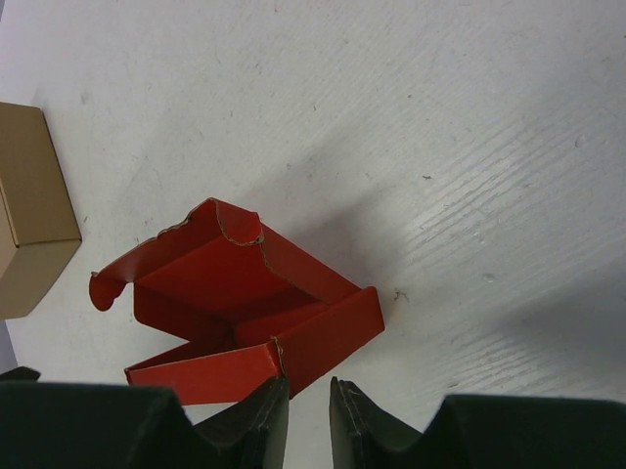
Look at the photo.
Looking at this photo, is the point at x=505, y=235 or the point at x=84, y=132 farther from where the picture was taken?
point at x=84, y=132

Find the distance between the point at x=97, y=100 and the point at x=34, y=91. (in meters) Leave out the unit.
0.173

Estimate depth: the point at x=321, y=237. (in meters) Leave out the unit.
0.211

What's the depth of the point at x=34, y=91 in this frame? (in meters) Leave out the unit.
0.450

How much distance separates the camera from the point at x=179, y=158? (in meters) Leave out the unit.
0.281

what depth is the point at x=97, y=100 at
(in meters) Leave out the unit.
0.348

